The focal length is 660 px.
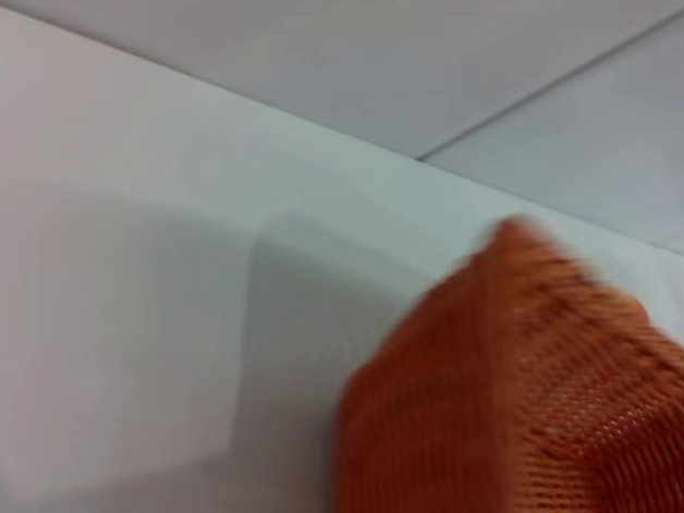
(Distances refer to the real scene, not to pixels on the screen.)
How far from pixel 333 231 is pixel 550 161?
0.20 metres

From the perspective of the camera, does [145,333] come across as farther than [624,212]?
No

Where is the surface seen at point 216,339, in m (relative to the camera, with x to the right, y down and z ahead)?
(-0.048, 0.032, 0.252)

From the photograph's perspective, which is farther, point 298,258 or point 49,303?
point 298,258

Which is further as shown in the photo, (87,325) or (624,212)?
(624,212)

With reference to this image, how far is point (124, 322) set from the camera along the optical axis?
0.23 metres

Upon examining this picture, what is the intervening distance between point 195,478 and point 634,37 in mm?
290

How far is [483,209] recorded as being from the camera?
1.492ft

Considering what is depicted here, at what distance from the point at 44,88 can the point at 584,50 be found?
25.4 cm

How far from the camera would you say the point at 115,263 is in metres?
0.23

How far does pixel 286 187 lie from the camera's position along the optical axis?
1.037ft

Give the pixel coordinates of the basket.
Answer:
[514, 399]

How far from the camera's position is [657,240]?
66.7cm

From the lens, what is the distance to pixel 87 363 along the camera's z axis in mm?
213

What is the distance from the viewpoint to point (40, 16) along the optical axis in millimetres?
253

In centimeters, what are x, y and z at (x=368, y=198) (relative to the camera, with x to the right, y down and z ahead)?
(1.5, -3.2, 36.2)

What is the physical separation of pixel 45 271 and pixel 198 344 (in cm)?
6.0

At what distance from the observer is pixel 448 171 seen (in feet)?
1.45
